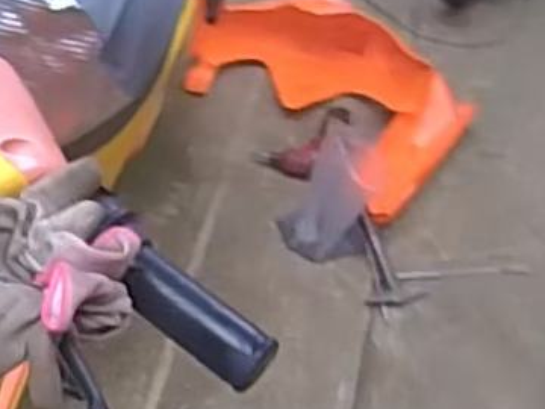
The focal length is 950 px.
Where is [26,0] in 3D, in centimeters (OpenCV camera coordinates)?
(-21.7, -17.9, 83.3)

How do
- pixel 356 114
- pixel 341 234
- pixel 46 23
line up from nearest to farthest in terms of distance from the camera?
1. pixel 46 23
2. pixel 341 234
3. pixel 356 114

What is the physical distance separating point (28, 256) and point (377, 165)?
125.2 cm

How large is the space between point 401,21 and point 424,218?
1.550 feet

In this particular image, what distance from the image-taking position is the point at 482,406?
1.560 metres

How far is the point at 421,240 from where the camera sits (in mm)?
1839

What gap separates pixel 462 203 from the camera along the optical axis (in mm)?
1815

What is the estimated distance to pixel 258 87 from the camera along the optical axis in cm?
189.8

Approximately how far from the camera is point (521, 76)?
6.596 feet

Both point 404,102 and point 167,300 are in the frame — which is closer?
point 167,300

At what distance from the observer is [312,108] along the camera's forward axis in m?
1.895

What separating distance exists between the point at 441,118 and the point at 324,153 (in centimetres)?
29.0

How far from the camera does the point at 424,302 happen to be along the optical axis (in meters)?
1.669

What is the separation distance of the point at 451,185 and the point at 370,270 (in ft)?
0.856

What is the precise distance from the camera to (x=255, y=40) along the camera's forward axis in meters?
1.910

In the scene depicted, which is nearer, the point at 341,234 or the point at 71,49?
the point at 71,49

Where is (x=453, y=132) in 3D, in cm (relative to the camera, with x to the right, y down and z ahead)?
(32.7, -12.8, 184.4)

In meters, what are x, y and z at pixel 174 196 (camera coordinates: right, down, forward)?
(-0.178, -0.014, 1.718)

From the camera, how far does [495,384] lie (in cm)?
158.9

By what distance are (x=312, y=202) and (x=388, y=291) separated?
201 mm

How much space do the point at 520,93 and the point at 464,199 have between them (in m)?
0.317

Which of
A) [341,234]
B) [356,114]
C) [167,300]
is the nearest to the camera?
[167,300]
